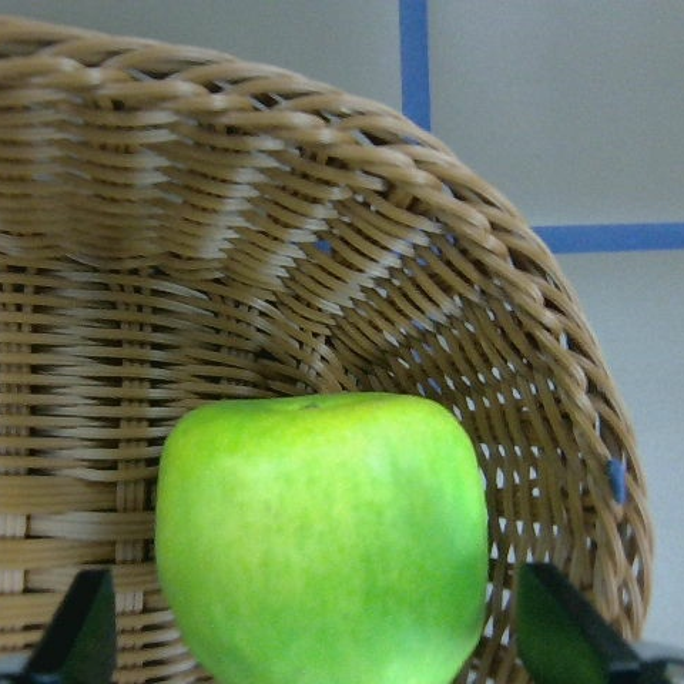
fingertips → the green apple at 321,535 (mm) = 19
